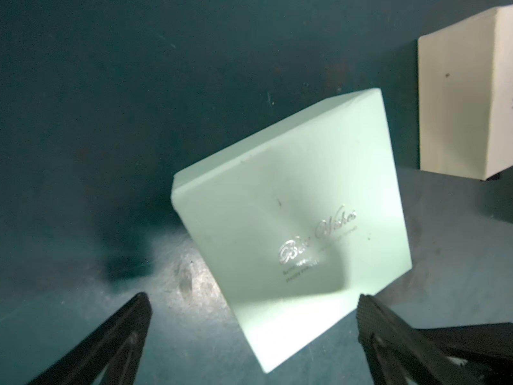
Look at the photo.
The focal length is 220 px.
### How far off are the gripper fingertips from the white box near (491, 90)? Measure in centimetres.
About 15 cm.

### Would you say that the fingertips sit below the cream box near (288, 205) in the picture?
Yes.

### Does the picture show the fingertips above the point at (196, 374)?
Yes.

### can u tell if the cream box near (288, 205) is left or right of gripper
Should be right.

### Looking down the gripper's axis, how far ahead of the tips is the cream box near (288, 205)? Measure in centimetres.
About 1 cm, forward only.

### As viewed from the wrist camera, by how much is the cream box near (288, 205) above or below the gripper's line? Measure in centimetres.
Offset is 5 cm up.

